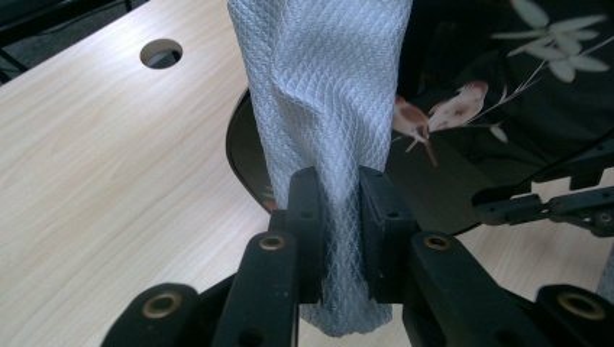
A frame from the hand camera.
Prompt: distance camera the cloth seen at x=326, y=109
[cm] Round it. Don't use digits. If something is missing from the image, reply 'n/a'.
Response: Nine centimetres

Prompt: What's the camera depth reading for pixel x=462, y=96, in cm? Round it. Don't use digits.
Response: Fifteen centimetres

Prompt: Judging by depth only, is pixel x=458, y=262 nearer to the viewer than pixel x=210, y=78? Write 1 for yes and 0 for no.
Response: 1

